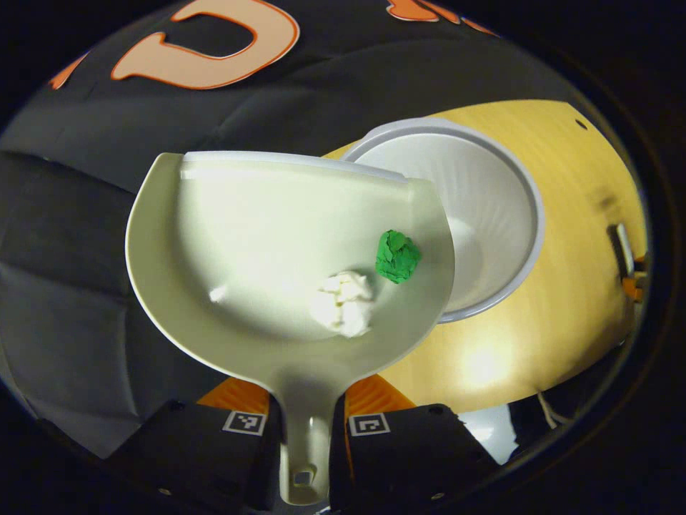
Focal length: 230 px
Input: what depth is the green crumpled paper ball at
I need it in centimeters. Write 'missing' for anything that's not in the picture.
Output: 15.7
Input: How far back from the lens is the spot at 372,388 in centimeters?
Output: 9.7
Input: What is the depth value of the spot at 381,385 in centimeters?
Output: 9.9
